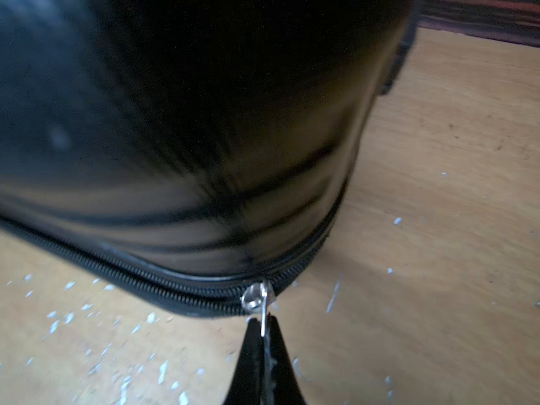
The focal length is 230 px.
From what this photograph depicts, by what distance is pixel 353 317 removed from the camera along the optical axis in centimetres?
18.1

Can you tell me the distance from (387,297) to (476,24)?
0.409 meters

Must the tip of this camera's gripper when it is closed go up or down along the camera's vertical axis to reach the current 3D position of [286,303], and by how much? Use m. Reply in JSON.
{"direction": "down", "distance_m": 0.025}

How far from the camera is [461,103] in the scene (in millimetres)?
288

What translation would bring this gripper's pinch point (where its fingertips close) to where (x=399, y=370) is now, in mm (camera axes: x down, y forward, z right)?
(60, 72, 97)

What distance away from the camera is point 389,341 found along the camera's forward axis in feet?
0.574

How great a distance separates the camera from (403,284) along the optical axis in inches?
7.62

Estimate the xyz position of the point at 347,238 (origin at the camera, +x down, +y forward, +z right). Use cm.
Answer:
(3.0, 20.9, 6.8)

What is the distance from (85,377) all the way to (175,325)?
7.2 cm

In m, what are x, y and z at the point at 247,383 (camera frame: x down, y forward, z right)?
(0.047, 0.062, -0.007)

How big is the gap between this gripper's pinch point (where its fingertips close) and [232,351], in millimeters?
93

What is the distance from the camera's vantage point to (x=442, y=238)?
8.34 inches

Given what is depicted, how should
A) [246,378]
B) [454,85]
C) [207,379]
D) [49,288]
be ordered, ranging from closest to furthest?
[246,378] < [207,379] < [49,288] < [454,85]

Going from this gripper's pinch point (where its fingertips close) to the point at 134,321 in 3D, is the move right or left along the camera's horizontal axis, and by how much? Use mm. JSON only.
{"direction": "left", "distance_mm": 103}

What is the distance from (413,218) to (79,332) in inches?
11.85

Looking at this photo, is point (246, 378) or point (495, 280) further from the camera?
point (495, 280)

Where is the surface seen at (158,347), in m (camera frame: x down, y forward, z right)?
(0.104, 0.168, -0.087)

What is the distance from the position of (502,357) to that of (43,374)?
335 mm

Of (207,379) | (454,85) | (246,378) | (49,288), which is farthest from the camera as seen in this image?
(454,85)

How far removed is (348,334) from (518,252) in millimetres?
162

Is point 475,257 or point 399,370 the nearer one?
point 399,370

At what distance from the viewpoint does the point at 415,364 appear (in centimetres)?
16.9

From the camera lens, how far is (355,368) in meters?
0.167

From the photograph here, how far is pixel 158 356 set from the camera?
16.6 cm

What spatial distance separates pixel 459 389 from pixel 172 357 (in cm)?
20.1

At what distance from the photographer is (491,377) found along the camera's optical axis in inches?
6.62

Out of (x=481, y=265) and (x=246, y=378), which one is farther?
(x=481, y=265)
